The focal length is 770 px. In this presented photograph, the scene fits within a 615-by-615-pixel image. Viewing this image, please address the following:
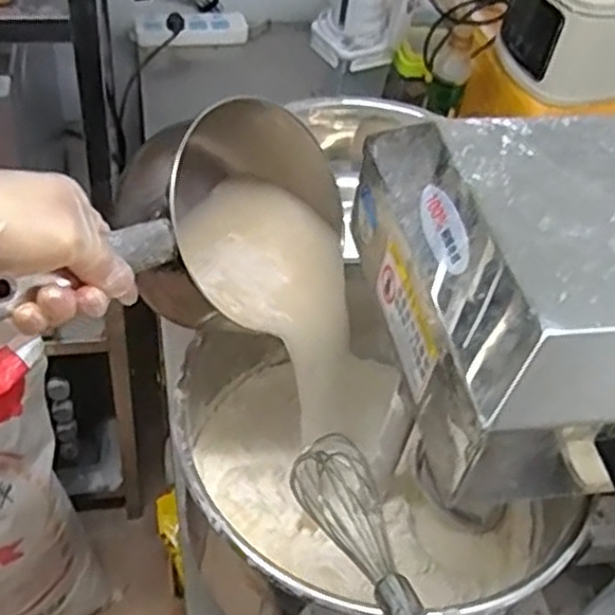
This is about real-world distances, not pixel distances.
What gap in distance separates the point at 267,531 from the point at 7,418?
22.11 inches

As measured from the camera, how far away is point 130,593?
58.95 inches

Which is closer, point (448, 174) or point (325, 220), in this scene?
point (448, 174)

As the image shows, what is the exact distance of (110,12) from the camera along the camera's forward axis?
4.471ft

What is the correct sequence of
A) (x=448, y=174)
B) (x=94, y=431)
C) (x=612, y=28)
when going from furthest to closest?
(x=94, y=431)
(x=612, y=28)
(x=448, y=174)

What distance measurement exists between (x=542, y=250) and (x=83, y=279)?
0.762 ft

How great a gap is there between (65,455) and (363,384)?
90.9 cm

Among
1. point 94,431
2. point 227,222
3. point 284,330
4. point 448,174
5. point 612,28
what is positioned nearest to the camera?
point 448,174

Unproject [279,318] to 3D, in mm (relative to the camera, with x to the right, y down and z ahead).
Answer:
(-19, 7, 514)

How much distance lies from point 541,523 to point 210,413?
0.278 m

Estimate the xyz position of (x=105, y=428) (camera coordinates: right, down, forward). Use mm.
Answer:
(-399, 238, 1490)

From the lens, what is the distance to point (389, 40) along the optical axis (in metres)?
1.236

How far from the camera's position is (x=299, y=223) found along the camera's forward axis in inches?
22.57

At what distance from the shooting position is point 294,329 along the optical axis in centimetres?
52.3

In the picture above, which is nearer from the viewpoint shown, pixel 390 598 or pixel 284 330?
pixel 390 598

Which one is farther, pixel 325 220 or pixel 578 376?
pixel 325 220

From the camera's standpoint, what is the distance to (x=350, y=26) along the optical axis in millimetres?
1210

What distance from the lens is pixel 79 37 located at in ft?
2.689

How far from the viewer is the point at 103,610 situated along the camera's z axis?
146.5 centimetres

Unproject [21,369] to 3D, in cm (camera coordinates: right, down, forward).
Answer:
(-37.3, 8.1, 97.9)

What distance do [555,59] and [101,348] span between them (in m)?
0.775

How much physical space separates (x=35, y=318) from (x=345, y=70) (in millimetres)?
969

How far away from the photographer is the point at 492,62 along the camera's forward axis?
1.184 m
